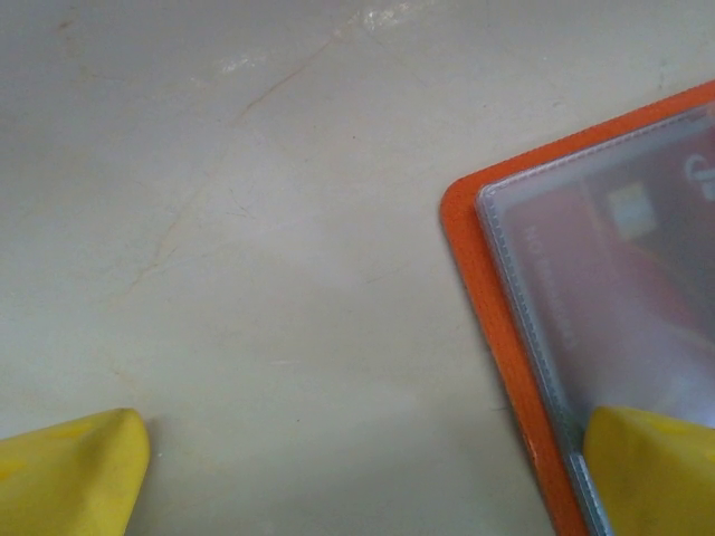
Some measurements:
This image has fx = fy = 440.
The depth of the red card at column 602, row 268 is ten centimetres.
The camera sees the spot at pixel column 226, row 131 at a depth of ten centimetres.
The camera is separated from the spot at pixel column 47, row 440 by eight centimetres.
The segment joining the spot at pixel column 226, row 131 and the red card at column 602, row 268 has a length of nine centimetres.
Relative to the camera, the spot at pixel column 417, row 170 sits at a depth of ten centimetres.
